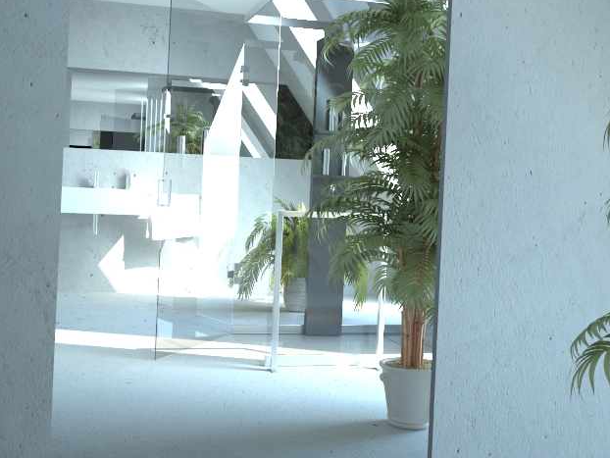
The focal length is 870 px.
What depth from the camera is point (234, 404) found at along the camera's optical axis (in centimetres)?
249

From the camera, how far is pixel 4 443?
7.59ft

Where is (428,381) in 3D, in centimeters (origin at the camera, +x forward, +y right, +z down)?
(264, 37, 46)

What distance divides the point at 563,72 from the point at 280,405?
4.37 feet

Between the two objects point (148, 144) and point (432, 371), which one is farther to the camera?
point (432, 371)

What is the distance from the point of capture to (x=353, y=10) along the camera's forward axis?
2506mm

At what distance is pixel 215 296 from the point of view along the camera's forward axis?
2.45 m

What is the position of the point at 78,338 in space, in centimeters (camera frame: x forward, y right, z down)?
(236, -61, 29)

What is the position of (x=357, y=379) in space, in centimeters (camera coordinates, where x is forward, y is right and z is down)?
(258, 15, 44)

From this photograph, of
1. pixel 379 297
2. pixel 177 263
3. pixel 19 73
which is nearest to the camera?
pixel 19 73

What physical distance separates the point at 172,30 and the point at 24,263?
739 millimetres

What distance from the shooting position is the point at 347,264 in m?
2.55

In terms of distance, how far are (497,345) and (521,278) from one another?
219mm

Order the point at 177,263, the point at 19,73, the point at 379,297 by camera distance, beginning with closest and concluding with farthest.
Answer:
1. the point at 19,73
2. the point at 177,263
3. the point at 379,297

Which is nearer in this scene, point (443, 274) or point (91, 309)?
point (91, 309)

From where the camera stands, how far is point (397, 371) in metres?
2.61

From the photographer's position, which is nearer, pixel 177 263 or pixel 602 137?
pixel 177 263

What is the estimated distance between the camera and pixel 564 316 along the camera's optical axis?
2.73 m

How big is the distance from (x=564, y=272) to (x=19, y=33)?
1.75m

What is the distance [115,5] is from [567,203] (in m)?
1.48

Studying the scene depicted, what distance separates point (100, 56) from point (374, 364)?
1.18 meters

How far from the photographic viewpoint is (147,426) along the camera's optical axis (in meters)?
2.43

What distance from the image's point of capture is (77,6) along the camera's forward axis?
2.30m
